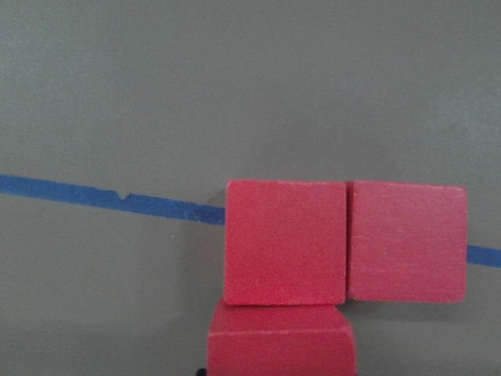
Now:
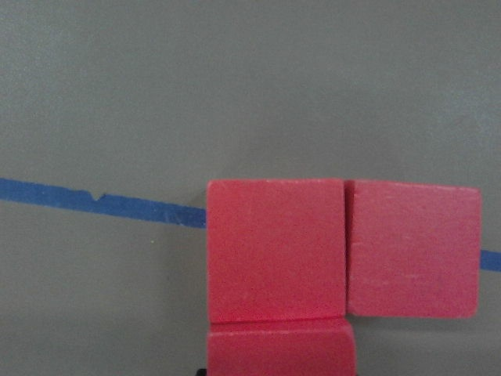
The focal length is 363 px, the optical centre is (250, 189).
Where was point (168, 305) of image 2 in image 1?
[186, 294]
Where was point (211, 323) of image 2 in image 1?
[228, 306]
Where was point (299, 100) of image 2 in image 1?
[305, 109]
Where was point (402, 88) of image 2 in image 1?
[399, 98]
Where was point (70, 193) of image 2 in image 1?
[99, 192]
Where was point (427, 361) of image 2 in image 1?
[423, 348]
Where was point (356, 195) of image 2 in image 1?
[355, 194]
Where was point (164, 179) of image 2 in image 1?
[183, 181]
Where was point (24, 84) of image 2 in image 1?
[60, 95]
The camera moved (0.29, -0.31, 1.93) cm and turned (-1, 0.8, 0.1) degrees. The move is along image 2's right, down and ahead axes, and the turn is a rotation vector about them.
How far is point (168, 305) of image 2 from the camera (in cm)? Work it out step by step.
Same point in image 1: (186, 294)
Lens distortion: small
With the camera's turn undone = (186, 294) rotated by (1, -0.8, -0.1) degrees = (181, 288)
Disparity in y = 288 - 305 = -17 px
Pixels from centre = 288 - 189 = 99 px
Depth = (focal length * move down - pixels from centre * move ahead) / disparity = (363 * (-0.31) - 99 * 1.93) / (-17) = (-112.53 - 191.07) / (-17) = -303.6 / (-17) = 17.9 cm
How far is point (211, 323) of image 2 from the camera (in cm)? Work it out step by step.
Same point in image 1: (228, 306)
Lens distortion: small
With the camera's turn undone = (228, 306) rotated by (1, -0.8, -0.1) degrees = (223, 299)
Disparity in y = 299 - 323 = -24 px
Pixels from centre = 299 - 189 = 110 px
Depth = (focal length * move down - pixels from centre * move ahead) / disparity = (363 * (-0.31) - 110 * 1.93) / (-24) = (-112.53 - 212.3) / (-24) = -324.83 / (-24) = 13.5 cm
